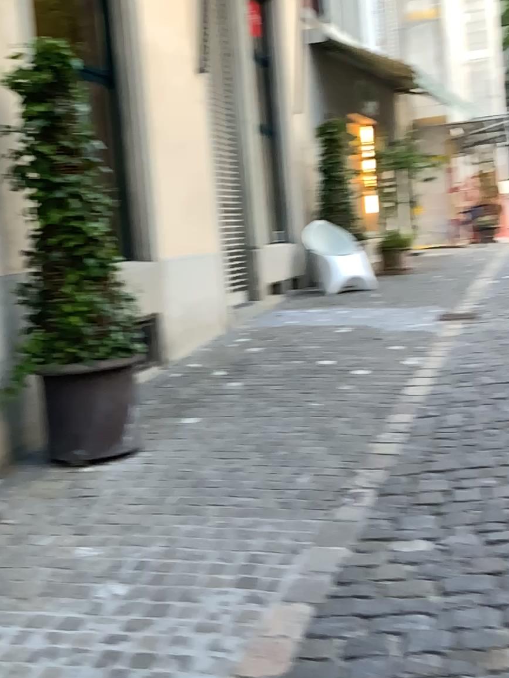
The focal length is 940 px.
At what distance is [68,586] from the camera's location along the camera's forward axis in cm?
338

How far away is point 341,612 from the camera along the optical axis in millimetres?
3014

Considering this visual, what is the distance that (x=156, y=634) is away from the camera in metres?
2.97

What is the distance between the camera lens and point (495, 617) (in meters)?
2.83

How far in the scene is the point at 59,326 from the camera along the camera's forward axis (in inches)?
190

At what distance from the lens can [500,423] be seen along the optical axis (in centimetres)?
482

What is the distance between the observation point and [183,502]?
413cm

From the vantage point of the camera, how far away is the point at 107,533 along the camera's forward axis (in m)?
3.85

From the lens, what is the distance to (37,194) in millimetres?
4791

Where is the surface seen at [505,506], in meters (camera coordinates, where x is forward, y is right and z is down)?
(3.71, 0.97, 0.65)

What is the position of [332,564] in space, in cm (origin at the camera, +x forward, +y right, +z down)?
(339, 28, 80)

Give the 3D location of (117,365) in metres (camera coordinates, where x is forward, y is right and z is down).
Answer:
(4.77, -0.70, 0.14)
